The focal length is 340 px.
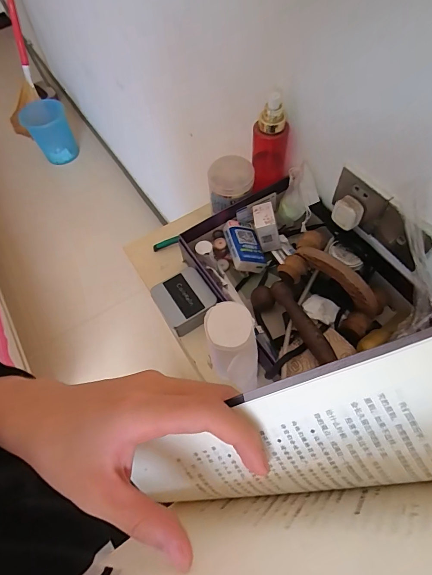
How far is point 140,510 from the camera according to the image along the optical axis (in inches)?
6.92

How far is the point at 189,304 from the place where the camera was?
1.764ft

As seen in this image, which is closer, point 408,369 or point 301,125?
point 408,369

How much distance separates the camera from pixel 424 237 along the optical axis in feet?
1.452

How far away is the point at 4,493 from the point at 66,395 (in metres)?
0.097

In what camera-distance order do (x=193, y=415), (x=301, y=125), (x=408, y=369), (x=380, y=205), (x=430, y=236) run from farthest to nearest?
(x=301, y=125)
(x=380, y=205)
(x=430, y=236)
(x=193, y=415)
(x=408, y=369)

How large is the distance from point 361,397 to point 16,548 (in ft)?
0.800

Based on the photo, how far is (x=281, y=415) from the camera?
7.31 inches

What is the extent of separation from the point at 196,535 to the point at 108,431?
0.088m

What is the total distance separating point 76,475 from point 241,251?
1.438 ft

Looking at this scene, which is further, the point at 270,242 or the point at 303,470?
the point at 270,242

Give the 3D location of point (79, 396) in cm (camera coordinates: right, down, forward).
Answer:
(-8.6, 6.9, 21.5)

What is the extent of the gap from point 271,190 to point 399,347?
531 mm

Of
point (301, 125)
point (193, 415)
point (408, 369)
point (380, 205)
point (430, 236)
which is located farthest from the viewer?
point (301, 125)

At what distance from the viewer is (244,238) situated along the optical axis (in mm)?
596

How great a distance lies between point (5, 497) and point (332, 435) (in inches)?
9.05

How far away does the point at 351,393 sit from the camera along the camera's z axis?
0.559ft

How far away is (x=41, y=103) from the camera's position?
7.003ft

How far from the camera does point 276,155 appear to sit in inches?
24.65

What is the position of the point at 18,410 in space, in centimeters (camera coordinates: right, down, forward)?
(-12.4, 7.8, 21.5)

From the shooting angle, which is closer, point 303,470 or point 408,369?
point 408,369

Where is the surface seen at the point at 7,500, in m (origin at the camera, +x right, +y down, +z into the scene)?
(-0.147, 0.150, 0.240)

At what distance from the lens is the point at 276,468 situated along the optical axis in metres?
0.196
